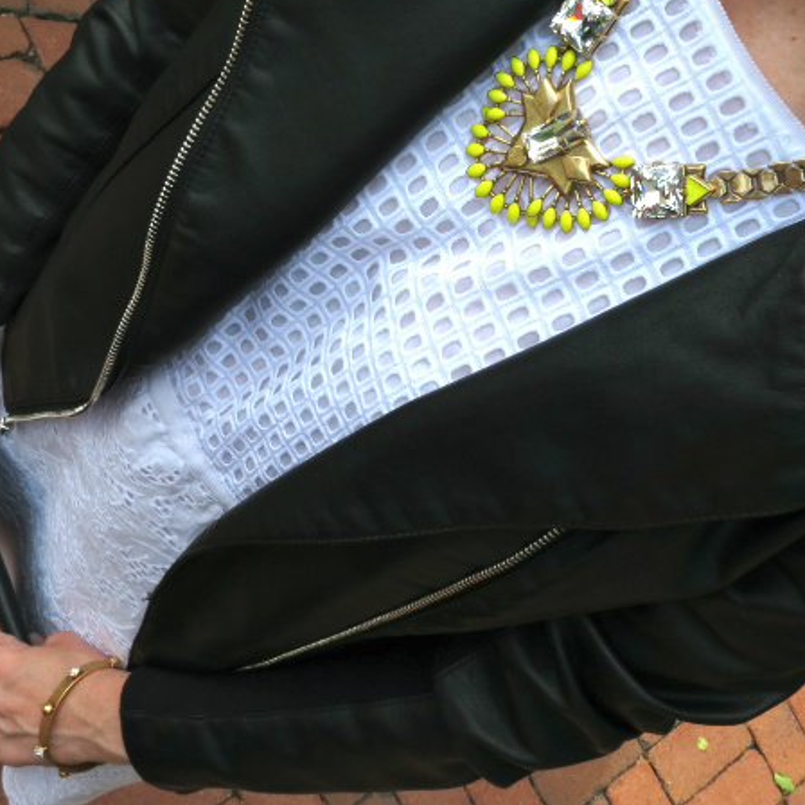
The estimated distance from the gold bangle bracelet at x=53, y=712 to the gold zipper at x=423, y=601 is 233 millimeters.
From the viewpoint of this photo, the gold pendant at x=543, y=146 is 734 millimeters away.
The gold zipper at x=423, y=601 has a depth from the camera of 767 millimeters.
